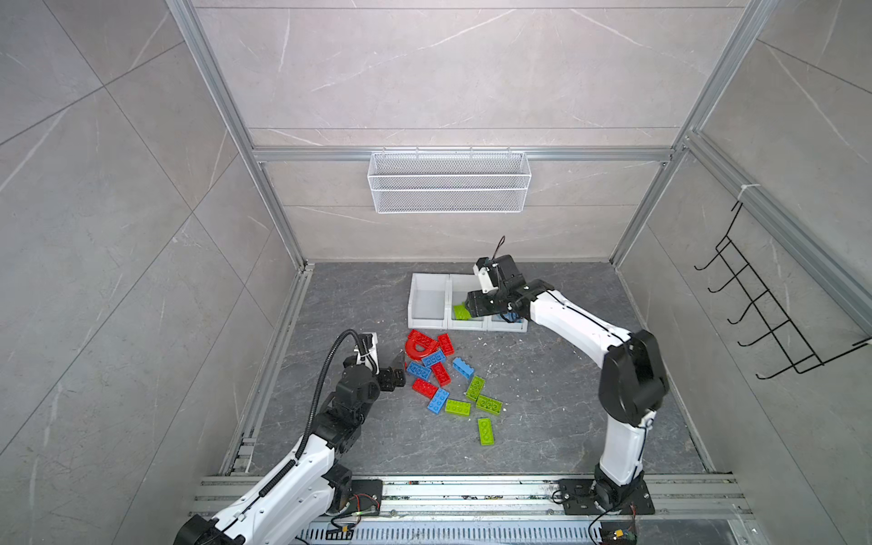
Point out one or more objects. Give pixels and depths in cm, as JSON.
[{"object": "red lego brick", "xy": [438, 368], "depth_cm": 93.6}, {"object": "blue lego brick", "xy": [437, 357], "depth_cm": 95.8}, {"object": "blue lego brick", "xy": [436, 402], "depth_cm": 88.1}, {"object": "red lego brick", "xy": [444, 340], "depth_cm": 99.9}, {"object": "aluminium rail front", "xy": [681, 498], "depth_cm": 76.6}, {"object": "red lego brick", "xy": [425, 388], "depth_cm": 90.1}]
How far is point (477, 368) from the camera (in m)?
0.959
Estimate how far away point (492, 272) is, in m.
0.744
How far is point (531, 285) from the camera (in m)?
0.683
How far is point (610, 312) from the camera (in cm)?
109.0
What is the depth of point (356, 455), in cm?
81.6
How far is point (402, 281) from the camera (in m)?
1.176
